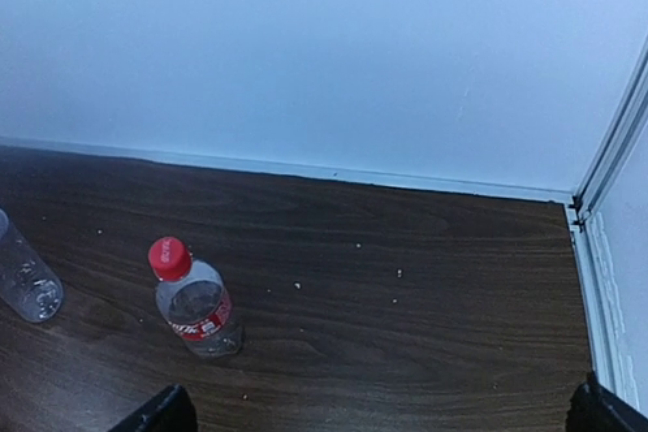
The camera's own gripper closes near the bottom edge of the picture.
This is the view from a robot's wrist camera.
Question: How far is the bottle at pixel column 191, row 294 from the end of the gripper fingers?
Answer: The gap is 27.8 centimeters.

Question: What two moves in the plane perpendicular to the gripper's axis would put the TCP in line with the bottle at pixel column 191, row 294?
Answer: You'd move 14.9 centimeters left and 12.5 centimeters down.

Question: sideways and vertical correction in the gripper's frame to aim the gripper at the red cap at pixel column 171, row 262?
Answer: Move 15.2 centimeters left and 8.6 centimeters down.

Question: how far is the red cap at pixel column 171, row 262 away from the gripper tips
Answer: roughly 25.5 centimeters

